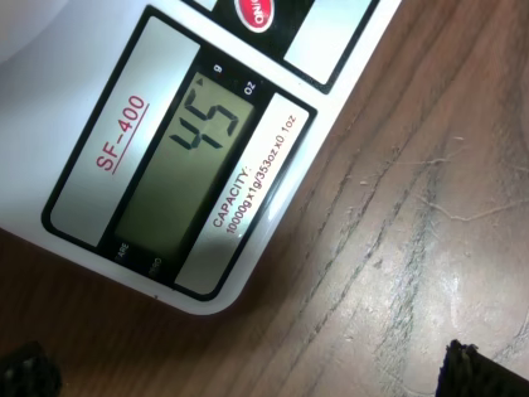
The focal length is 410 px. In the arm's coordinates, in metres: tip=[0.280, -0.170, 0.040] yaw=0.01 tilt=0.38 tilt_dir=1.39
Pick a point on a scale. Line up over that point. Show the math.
Scale: pixel (127, 146)
Going straight down, the gripper lands at: (238, 309)
Gap right in the picture: about -0.032 m
Gap up in the picture: about 0.054 m
Picture right, in the arm's axes = (cos(yaw), sin(yaw)) = (cos(0.01), sin(0.01)) = (1.000, 0.010)
Picture up, in the arm's axes = (-sin(yaw), cos(yaw)) = (-0.010, 1.000)
Move = gap right * picture right + gap up * picture up = -0.032 * (1.000, 0.010) + 0.054 * (-0.010, 1.000) = (-0.033, 0.054) m
New position = tip + move = (0.280, -0.170) + (-0.033, 0.054) = (0.247, -0.116) m
Length of the move = sqrt((-0.033)^2 + 0.054^2) = 0.063 m
Lined up before the move (within 0.02 m)? 0.063 >= 0.02, so no
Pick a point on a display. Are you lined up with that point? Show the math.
Display: pixel (212, 114)
Going straight down, the gripper lands at: (238, 309)
Gap right in the picture: about -0.009 m
Gap up in the picture: about 0.065 m
Picture right, in the arm's axes = (cos(yaw), sin(yaw)) = (cos(0.01), sin(0.01)) = (1.000, 0.010)
Picture up, in the arm's axes = (-sin(yaw), cos(yaw)) = (-0.010, 1.000)
Move = gap right * picture right + gap up * picture up = -0.009 * (1.000, 0.010) + 0.065 * (-0.010, 1.000) = (-0.010, 0.065) m
New position = tip + move = (0.280, -0.170) + (-0.010, 0.065) = (0.270, -0.105) m
Length of the move = sqrt((-0.010)^2 + 0.065^2) = 0.066 m
Lined up (within 0.02 m)? 0.066 >= 0.02, so no
